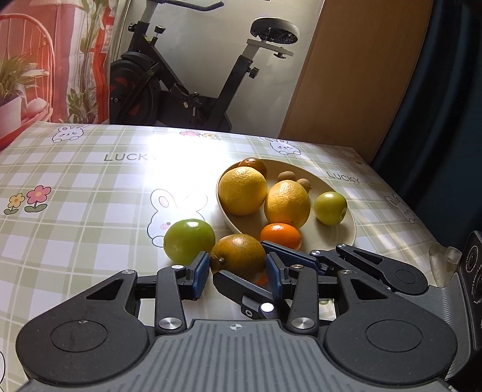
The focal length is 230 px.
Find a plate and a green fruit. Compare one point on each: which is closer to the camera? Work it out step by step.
Plate: at (318, 236), depth ≈ 27.8 cm
Green fruit: at (188, 237), depth ≈ 18.8 cm
Compare the depths: 18.8 < 27.8
Answer: green fruit
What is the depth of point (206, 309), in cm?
18.1
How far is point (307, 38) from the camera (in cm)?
91.2
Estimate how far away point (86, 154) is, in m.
0.302
